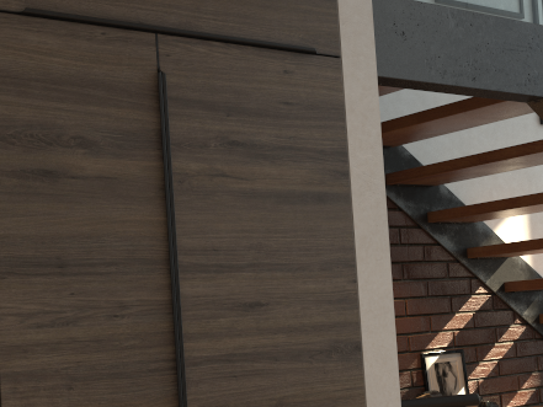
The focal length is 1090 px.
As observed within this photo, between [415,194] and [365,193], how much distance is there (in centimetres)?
203

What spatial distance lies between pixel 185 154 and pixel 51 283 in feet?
1.61

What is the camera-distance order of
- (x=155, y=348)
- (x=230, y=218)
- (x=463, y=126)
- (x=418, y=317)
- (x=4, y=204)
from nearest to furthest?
(x=4, y=204) → (x=155, y=348) → (x=230, y=218) → (x=463, y=126) → (x=418, y=317)

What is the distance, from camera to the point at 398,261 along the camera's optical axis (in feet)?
16.4

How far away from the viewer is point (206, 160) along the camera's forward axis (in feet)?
9.24

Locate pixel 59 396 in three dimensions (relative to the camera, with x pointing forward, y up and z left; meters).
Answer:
(2.50, -0.44, 0.48)

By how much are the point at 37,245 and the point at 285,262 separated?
0.69 metres

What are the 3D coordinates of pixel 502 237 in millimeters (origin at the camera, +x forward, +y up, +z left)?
(5451, -173, -1170)

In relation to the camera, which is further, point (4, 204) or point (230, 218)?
point (230, 218)

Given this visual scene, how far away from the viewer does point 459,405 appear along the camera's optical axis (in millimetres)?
3367

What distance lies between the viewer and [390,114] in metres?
5.09

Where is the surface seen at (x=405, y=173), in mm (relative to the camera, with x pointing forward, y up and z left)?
(4902, 133, -604)

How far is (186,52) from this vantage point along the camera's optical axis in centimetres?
282

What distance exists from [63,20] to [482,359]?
3247mm

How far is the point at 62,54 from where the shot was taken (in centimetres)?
262

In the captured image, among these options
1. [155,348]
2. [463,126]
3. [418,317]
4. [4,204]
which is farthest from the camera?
[418,317]

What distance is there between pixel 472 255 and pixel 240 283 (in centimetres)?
263

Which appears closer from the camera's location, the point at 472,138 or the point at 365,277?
the point at 365,277

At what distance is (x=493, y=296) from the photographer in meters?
5.36

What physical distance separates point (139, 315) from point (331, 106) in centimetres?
85

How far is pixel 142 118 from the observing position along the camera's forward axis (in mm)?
2723

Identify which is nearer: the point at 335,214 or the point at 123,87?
the point at 123,87

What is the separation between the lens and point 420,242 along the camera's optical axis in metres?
5.11
